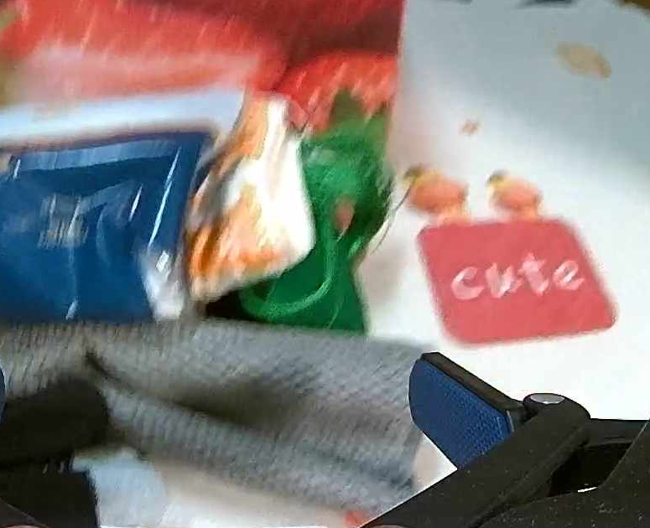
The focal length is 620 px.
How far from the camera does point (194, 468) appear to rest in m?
0.221

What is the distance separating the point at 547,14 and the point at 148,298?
1.681 feet

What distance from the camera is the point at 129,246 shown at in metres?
0.195

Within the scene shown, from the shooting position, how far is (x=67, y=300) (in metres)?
0.189

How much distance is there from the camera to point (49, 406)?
0.646 feet

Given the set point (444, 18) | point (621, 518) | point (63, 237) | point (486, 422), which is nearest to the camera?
point (621, 518)

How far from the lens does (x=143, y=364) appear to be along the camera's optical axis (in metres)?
0.199

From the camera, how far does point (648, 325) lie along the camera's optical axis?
11.51 inches

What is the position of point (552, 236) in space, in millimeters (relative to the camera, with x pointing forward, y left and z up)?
(334, -128, 13)

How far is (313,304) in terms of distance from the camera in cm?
23.7

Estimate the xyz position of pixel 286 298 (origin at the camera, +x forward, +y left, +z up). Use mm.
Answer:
(234, 14, -13)

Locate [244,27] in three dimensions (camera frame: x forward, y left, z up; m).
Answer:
(0.290, 0.037, 0.116)

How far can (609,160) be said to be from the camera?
0.386 metres

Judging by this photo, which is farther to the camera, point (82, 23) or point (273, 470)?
point (82, 23)

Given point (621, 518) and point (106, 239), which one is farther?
point (106, 239)

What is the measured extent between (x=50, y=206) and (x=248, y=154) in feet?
0.288

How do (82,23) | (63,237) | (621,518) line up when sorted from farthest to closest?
(82,23)
(63,237)
(621,518)

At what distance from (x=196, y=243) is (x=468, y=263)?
0.492 ft

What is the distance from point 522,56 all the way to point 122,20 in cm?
33.6

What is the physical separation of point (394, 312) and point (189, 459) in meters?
0.122

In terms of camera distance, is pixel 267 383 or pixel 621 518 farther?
pixel 267 383

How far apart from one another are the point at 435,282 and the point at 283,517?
139 mm

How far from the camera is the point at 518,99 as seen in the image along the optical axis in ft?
1.408
